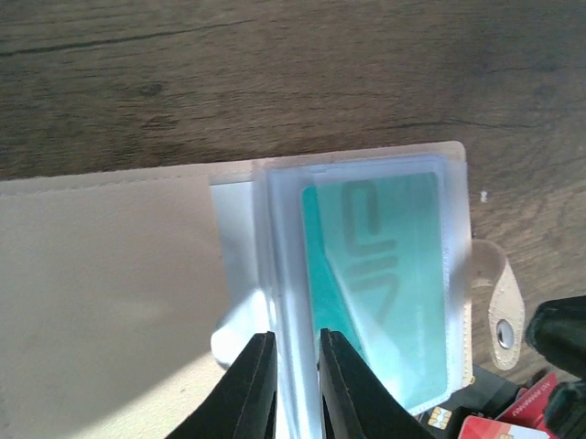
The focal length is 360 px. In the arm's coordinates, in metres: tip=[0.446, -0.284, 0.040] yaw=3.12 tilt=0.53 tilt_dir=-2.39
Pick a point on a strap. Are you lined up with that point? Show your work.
Strap: at (491, 267)
Spot straight below the gripper: (275, 328)
Error right in the picture ≈ 0.088 m
Error up in the picture ≈ 0.013 m
Picture right, in the arm's axes = (cos(yaw), sin(yaw)) = (cos(3.12), sin(3.12)) = (-1.000, 0.022)
Picture up, in the arm's axes = (-sin(yaw), cos(yaw)) = (-0.022, -1.000)
Move = error right * picture right + error up * picture up = 0.088 * (-1.000, 0.022) + 0.013 * (-0.022, -1.000) = (-0.088, -0.011) m
New position = tip + move = (0.446, -0.284) + (-0.088, -0.011) = (0.358, -0.295) m
Distance to move = sqrt((-0.088)^2 + (-0.011)^2) = 0.089 m
Lined up (within 0.02 m)? 0.089 >= 0.02, so no
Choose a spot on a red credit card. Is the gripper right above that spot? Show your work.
Red credit card: at (491, 425)
Spot straight below the gripper: (275, 328)
Error right in the picture ≈ 0.103 m
Error up in the picture ≈ -0.063 m
Picture right, in the arm's axes = (cos(yaw), sin(yaw)) = (cos(3.12), sin(3.12)) = (-1.000, 0.022)
Picture up, in the arm's axes = (-sin(yaw), cos(yaw)) = (-0.022, -1.000)
Move = error right * picture right + error up * picture up = 0.103 * (-1.000, 0.022) + (-0.063) * (-0.022, -1.000) = (-0.102, 0.065) m
New position = tip + move = (0.446, -0.284) + (-0.102, 0.065) = (0.344, -0.219) m
Distance to move = sqrt((-0.102)^2 + 0.065^2) = 0.121 m
Lined up (within 0.02 m)? 0.121 >= 0.02, so no
